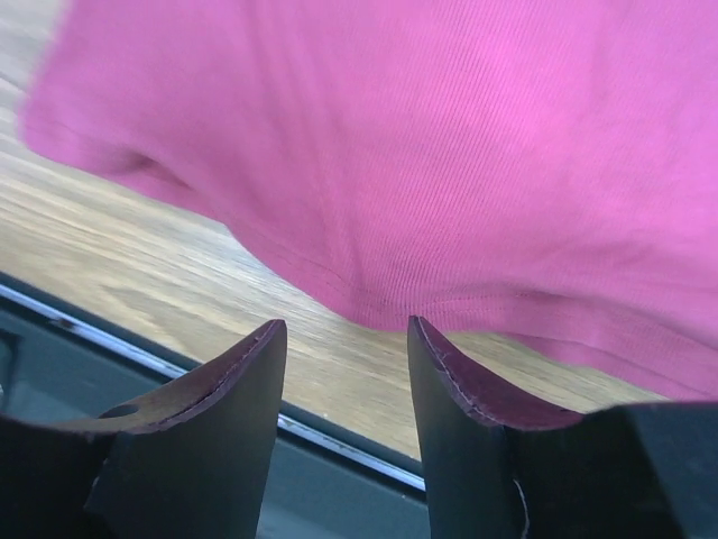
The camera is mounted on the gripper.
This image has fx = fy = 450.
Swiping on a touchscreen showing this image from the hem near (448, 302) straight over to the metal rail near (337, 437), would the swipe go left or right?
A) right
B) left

B) left

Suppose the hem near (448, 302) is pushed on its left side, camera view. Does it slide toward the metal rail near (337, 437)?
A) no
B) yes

A) no

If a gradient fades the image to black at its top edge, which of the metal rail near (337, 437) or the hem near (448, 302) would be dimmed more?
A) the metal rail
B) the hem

B) the hem

